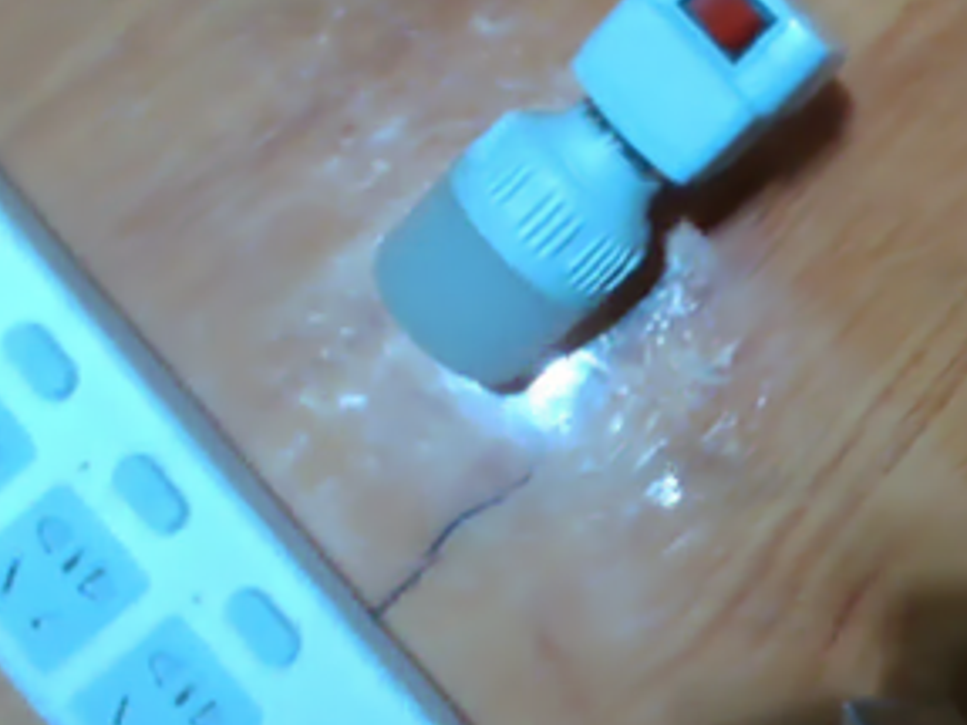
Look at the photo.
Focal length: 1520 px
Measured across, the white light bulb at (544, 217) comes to 1.9 inches.
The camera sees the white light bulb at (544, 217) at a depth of 13.6 inches.
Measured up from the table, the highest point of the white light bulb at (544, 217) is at 2.3 inches.
